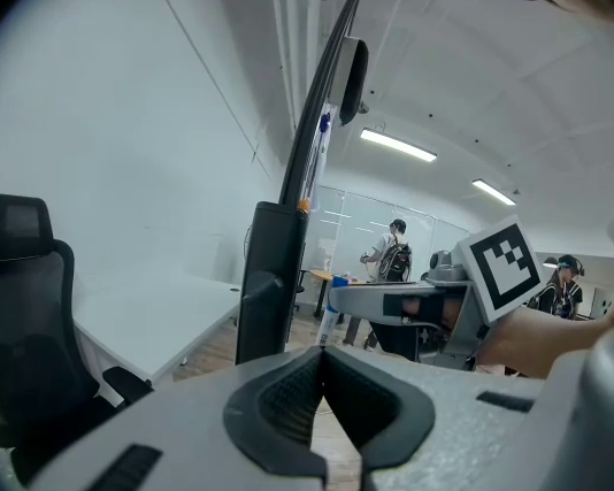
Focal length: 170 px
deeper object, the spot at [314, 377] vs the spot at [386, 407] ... spot at [314, 377]
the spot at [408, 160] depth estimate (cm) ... 340.0
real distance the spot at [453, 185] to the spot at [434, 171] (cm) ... 65.9
